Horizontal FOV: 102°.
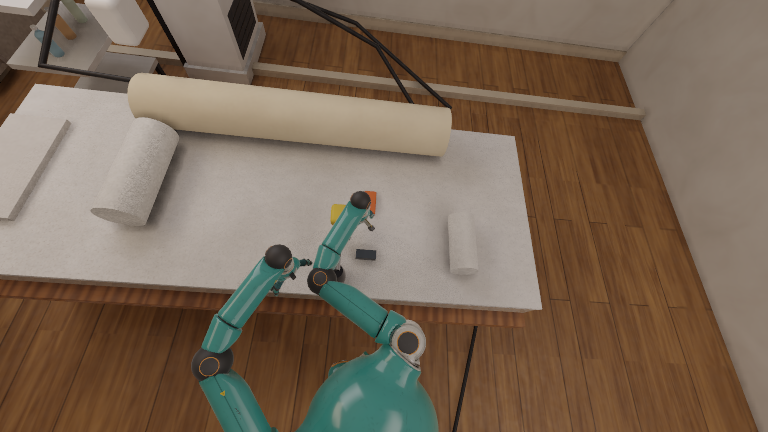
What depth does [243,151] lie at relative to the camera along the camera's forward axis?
61.21 inches

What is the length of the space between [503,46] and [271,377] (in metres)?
3.602

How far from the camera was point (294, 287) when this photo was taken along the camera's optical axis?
1312mm

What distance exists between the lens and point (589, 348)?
2076 mm

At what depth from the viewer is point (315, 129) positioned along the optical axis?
4.745 feet

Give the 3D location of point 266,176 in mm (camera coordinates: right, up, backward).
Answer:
(-569, 191, -1511)

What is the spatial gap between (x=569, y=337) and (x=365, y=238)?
1.643m

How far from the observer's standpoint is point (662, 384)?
6.664ft

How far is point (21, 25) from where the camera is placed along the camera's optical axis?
2427mm

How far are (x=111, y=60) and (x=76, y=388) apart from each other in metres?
2.296

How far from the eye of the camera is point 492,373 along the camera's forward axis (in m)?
1.949

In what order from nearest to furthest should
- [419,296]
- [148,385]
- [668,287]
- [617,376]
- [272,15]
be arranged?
[419,296] < [148,385] < [617,376] < [668,287] < [272,15]

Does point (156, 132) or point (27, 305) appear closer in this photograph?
point (156, 132)

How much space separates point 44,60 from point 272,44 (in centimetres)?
170.1

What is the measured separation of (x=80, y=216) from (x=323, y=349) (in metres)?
1.359

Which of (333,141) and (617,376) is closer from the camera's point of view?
(333,141)

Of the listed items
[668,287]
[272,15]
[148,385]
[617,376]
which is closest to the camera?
[148,385]

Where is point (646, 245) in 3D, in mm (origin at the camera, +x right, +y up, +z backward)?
(2062, -232, -2452)

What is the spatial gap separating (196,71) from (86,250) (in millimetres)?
1882

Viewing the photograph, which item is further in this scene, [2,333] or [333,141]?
[2,333]

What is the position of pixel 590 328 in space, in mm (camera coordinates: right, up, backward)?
(1411, -768, -2132)

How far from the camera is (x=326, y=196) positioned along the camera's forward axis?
150.2 centimetres

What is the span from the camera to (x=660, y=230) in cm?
252.4
